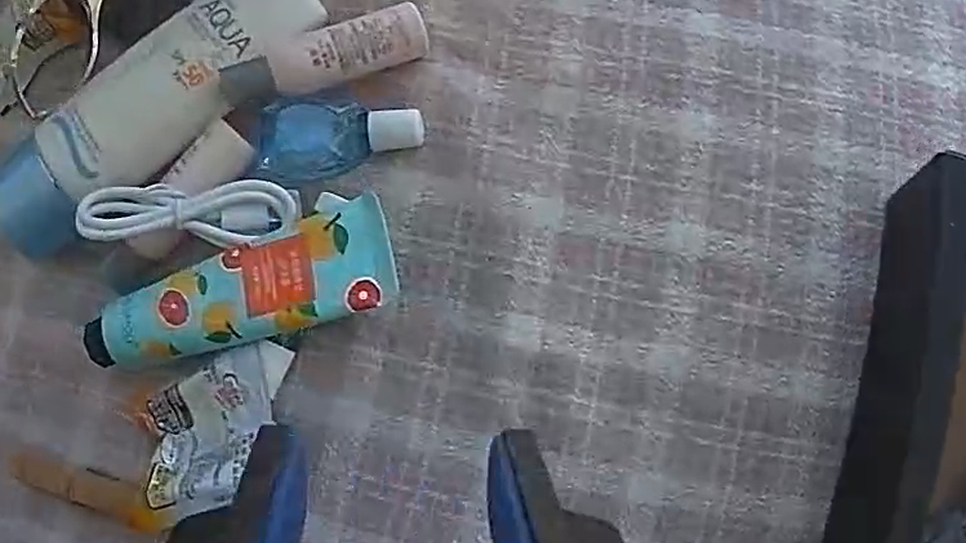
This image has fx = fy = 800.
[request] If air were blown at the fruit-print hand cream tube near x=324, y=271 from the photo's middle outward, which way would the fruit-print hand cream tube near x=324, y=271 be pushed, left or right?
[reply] left
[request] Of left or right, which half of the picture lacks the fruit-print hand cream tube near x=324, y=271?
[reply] right
